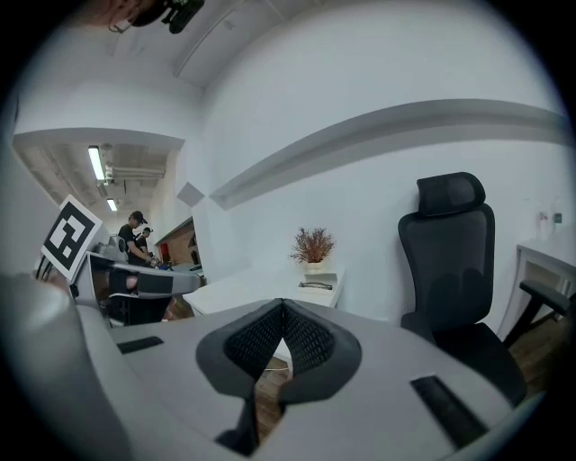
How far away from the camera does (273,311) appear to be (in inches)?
3.77

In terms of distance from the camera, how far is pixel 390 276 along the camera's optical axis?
0.589m

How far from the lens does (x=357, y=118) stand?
1.525 ft

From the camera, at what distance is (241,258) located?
1182 mm

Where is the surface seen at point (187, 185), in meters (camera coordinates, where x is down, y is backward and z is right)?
(-0.396, -1.018, -0.884)

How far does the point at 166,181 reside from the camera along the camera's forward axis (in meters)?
2.089

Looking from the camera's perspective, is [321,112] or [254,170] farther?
[254,170]

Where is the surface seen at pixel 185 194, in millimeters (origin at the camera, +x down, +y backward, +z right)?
(-354, -1117, -984)

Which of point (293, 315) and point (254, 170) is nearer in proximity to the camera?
point (293, 315)

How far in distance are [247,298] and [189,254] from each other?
199.2 cm

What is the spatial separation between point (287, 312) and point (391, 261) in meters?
0.721

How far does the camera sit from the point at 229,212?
120.8 centimetres

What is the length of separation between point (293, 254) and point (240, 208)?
60.4 cm

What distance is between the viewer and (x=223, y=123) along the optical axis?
919 millimetres

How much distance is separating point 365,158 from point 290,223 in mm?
576

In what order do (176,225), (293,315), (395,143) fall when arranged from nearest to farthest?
(293,315)
(395,143)
(176,225)

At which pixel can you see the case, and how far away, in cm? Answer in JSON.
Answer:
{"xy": [320, 287], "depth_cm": 52.1}

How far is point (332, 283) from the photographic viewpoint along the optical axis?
1.709 feet
